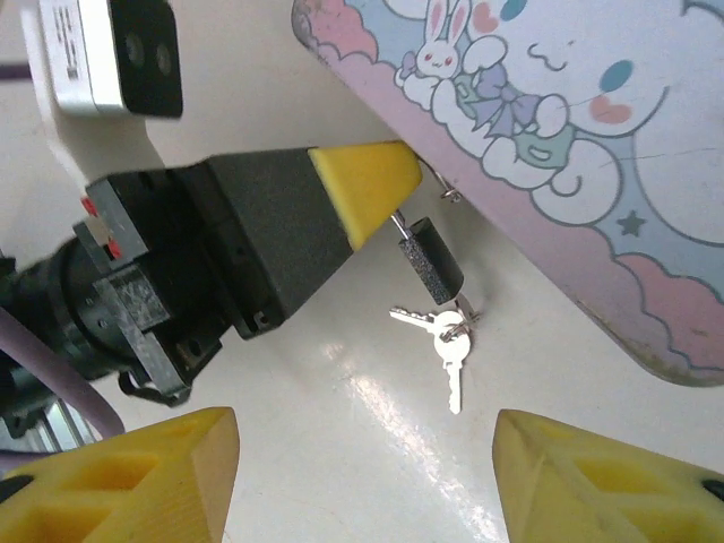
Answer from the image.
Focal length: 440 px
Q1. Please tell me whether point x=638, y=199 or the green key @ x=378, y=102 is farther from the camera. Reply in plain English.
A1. No green key in view, so I can't say.

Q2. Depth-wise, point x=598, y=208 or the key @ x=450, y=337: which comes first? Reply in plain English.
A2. Should be point x=598, y=208.

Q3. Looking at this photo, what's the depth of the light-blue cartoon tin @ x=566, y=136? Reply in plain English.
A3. Roughly 11.2 cm from the viewpoint.

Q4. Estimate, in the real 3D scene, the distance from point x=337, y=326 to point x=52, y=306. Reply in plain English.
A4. Around 12.6 cm, point to point.

